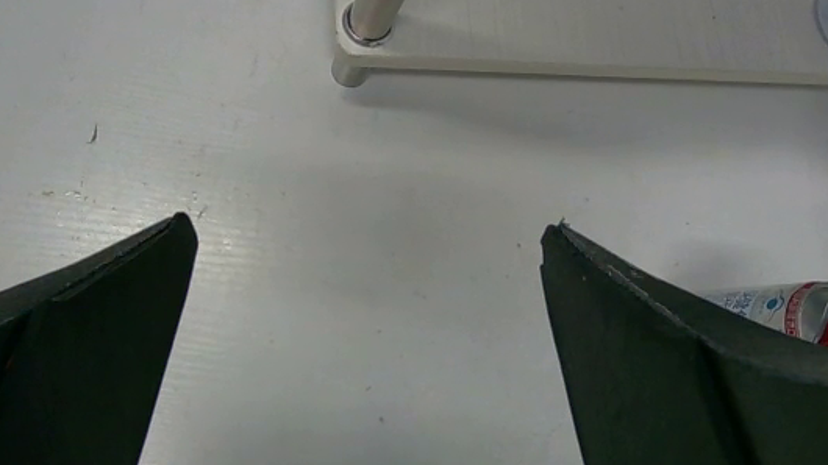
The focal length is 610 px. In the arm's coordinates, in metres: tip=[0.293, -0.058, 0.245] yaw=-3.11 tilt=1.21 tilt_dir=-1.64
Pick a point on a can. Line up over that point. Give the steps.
Can: pixel (827, 314)
Where the gripper would land: (279, 309)
Offset right in the image ≈ 0.256 m
Offset up in the image ≈ -0.004 m
Image right, in the arm's axes = (cos(yaw), sin(yaw)) = (cos(-3.11), sin(-3.11)) = (-1.000, -0.032)
Image up, in the arm's axes = (-sin(yaw), cos(yaw)) = (0.032, -1.000)
Move = offset right × image right + offset up × image up = 0.256 × (-1.000, -0.032) + (-0.004) × (0.032, -1.000) = (-0.256, -0.004) m
Target = tip + move = (0.293, -0.058) + (-0.256, -0.004) = (0.037, -0.062) m
Length of the move = √((-0.256)² + (-0.004)²) = 0.256 m
Already lined up (within 0.02 m)? 0.256 ≥ 0.02, so no
